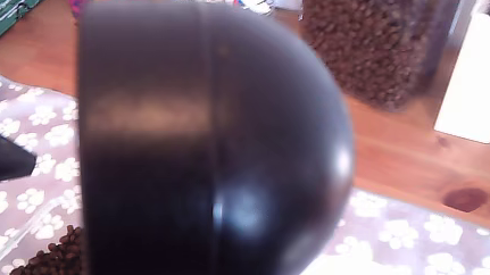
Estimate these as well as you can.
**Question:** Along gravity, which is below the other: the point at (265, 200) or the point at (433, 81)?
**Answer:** point at (433, 81)

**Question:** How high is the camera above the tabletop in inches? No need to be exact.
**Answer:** 17

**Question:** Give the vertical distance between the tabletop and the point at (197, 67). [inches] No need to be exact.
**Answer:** 16

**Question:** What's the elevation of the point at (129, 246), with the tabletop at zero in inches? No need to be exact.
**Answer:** 15

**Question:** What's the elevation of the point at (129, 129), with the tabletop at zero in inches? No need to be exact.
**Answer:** 15

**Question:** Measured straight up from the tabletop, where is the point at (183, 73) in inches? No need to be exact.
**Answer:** 16

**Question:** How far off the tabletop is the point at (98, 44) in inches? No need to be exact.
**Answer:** 16

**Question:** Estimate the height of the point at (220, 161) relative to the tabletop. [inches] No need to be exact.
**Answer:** 15

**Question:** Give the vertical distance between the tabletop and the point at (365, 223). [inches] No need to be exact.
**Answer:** 0

